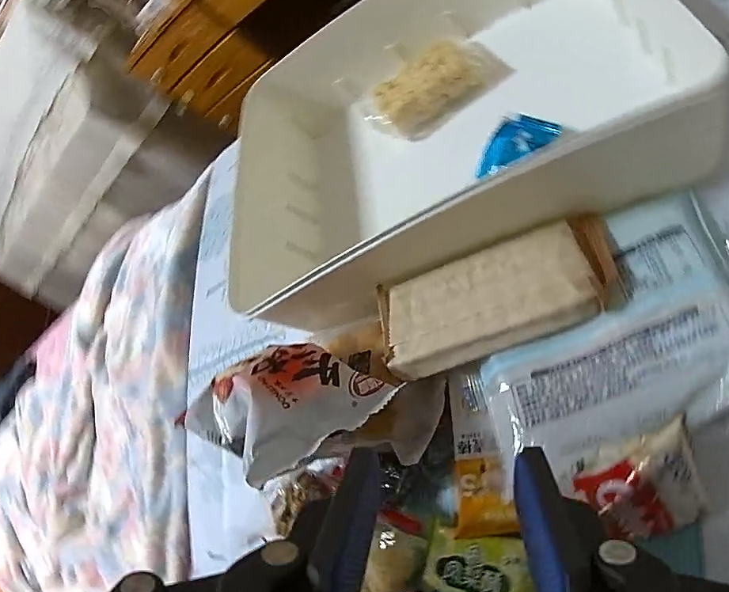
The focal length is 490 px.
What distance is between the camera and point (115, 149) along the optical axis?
54.64 inches

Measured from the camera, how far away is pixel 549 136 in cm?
26.2

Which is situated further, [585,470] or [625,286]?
[625,286]

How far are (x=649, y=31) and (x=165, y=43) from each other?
51.84 inches

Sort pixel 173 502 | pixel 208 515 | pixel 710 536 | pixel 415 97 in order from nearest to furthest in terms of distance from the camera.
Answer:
pixel 710 536 < pixel 415 97 < pixel 208 515 < pixel 173 502

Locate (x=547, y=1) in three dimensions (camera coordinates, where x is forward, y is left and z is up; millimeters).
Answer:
(326, -138, 247)

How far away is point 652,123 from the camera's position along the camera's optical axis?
0.16 m

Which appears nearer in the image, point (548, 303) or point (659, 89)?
point (548, 303)

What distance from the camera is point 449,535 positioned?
0.756ft

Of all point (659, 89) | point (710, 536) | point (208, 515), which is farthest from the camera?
point (208, 515)

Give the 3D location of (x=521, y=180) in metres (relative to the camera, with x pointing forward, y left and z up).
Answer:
(0.196, -0.065, 0.050)

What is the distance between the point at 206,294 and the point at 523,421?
38.4 centimetres

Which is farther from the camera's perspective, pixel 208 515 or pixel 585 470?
pixel 208 515

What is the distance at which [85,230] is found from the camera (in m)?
1.72

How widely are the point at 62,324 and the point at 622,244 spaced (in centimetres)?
161.4

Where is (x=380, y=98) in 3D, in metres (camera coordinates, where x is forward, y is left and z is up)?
(0.363, -0.008, 0.156)

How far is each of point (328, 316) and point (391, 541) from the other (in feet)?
0.44

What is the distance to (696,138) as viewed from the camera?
172mm

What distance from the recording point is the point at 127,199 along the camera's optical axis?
159.9 cm

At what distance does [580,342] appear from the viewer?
19.9 cm

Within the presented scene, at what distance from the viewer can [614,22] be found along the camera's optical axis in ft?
0.92

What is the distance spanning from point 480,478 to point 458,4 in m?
0.35

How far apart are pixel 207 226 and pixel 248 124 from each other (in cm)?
19.1
